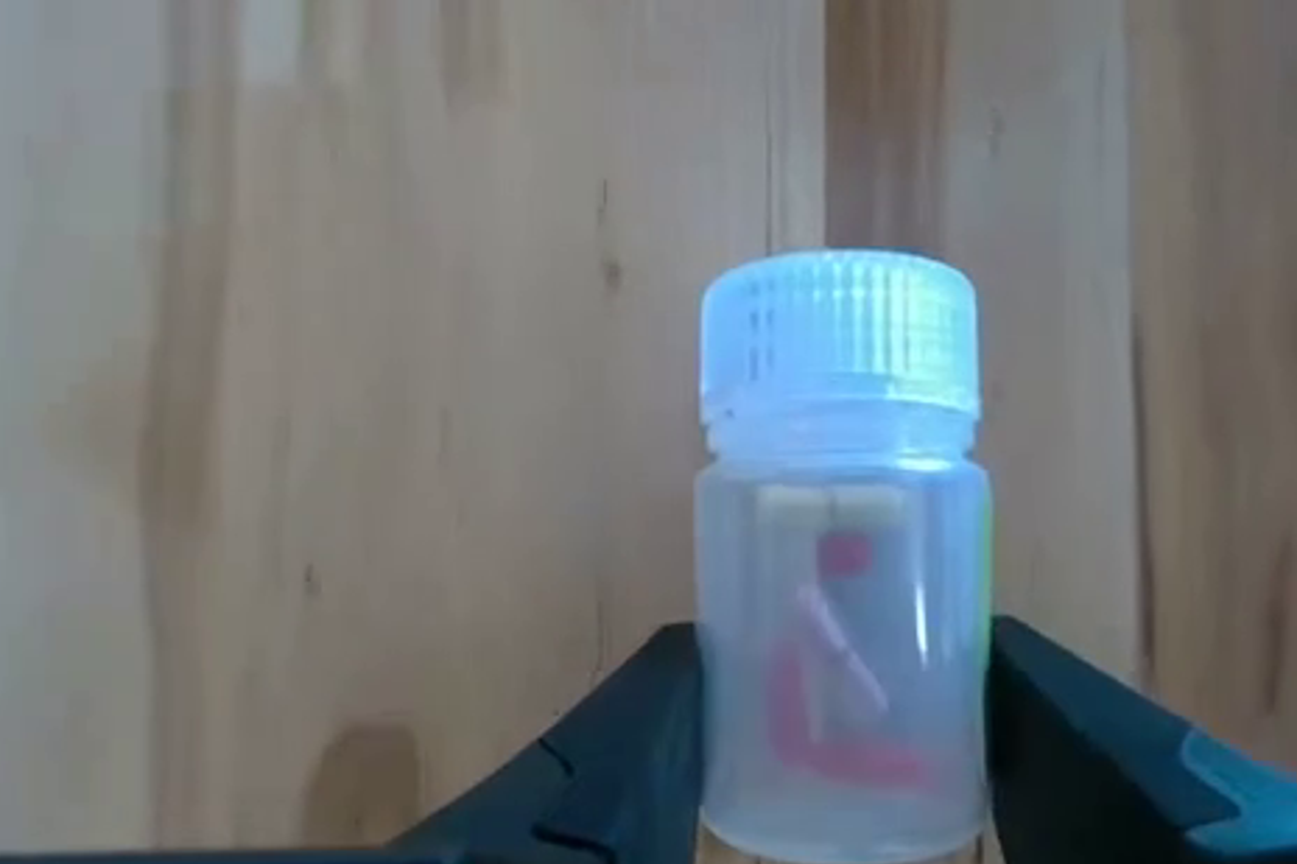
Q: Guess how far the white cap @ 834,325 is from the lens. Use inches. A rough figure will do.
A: 4 inches
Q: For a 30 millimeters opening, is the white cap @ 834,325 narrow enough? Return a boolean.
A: true
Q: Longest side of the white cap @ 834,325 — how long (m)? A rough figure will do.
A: 0.03 meters
